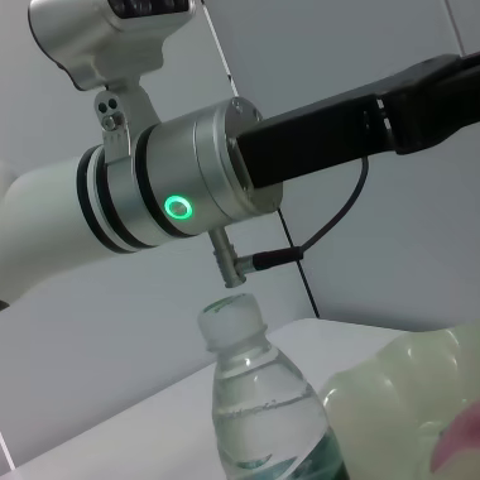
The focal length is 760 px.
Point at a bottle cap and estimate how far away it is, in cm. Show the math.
Pixel: (230, 321)
Endpoints: (202, 332), (259, 309)
Size in pixels = √((259 − 202)² + (332 − 309)²) = 61 px
Actual size ≈ 3.1 cm
Distance from the camera = focal length × actual size / size in pixels = 760 × 3.1 / 61 = 38.6 cm
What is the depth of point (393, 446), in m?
0.548
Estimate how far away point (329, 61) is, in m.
0.771
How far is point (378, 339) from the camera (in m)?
0.805
